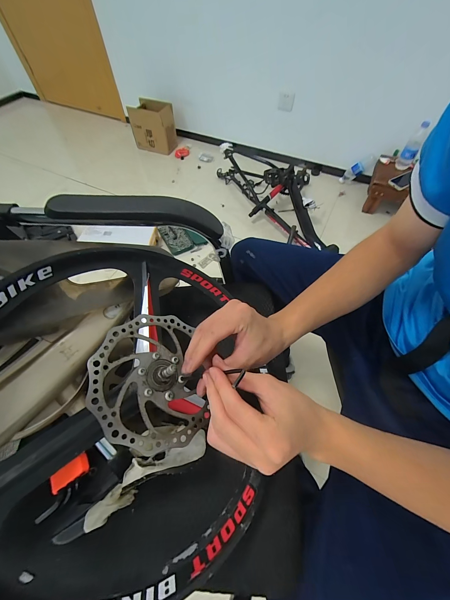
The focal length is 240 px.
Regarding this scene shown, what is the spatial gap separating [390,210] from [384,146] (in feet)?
1.298

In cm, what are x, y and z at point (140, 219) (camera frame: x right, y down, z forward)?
(-13.3, -12.7, 38.5)

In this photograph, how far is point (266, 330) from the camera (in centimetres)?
28.3

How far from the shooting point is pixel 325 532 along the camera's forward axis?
30.3cm

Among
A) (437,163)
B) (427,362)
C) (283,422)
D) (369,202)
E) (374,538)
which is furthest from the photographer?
(369,202)

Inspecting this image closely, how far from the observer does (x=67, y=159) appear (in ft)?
4.644

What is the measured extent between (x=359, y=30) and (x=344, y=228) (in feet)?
3.007

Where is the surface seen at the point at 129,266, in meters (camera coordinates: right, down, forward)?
(-0.150, -0.052, 0.383)

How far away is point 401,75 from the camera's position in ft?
3.563

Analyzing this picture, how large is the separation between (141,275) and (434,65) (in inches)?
62.55

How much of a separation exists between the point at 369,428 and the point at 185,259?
1.064m

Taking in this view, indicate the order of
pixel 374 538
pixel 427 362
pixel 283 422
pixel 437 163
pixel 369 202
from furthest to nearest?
pixel 369 202
pixel 427 362
pixel 374 538
pixel 437 163
pixel 283 422

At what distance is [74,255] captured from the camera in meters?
0.333

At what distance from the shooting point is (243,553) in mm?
312

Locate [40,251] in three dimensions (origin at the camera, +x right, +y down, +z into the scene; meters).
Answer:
(-0.272, -0.071, 0.360)

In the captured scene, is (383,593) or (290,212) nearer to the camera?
(383,593)

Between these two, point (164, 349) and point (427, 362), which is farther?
point (427, 362)

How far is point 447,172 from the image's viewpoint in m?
0.233

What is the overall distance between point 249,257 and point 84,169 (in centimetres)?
139.8

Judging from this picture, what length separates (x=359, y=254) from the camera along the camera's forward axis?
13.47 inches

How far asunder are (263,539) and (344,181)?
1.749 meters

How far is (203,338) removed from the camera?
25.8 centimetres
